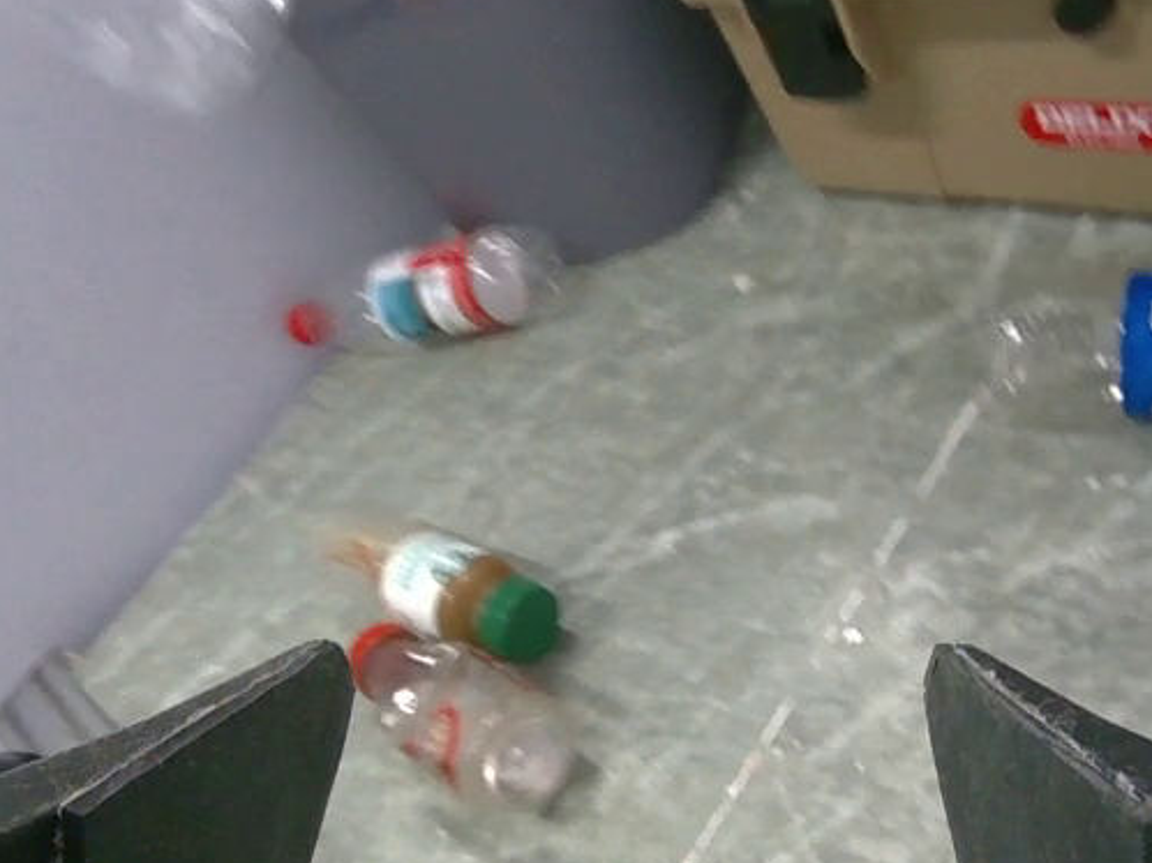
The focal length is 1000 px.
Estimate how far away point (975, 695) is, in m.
0.125
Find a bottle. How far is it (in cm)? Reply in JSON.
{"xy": [465, 716], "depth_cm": 43.1}
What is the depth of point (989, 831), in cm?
12.0
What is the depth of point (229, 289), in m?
0.724
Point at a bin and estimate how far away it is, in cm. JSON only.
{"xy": [552, 100], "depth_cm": 57.8}
